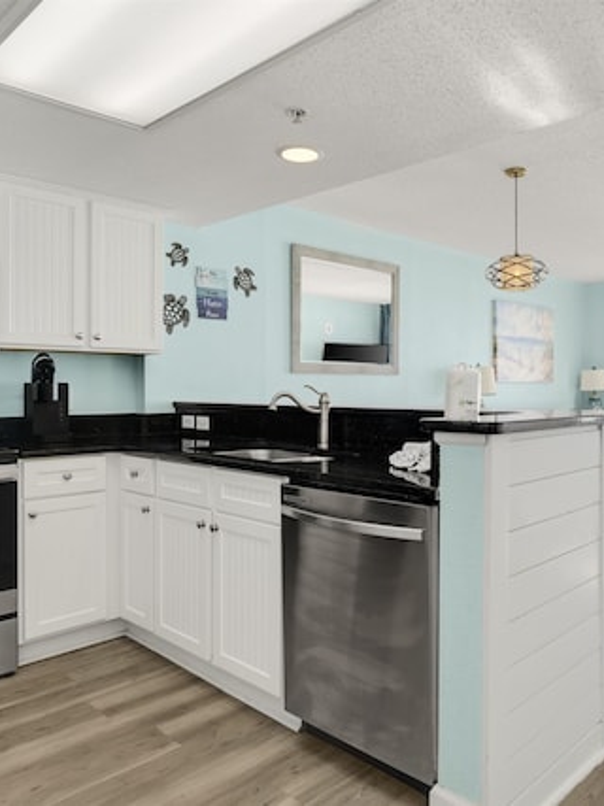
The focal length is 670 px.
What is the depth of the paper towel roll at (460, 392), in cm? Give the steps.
Endpoints: (466, 364), (460, 420)
Real size ≈ 17.0 cm
Size in the image = √((466 − 460)² + (420 − 364)²) = 56 px
Depth = focal length × real size ÷ size in the image = 670 × 17.0 ÷ 56 = 203.4 cm
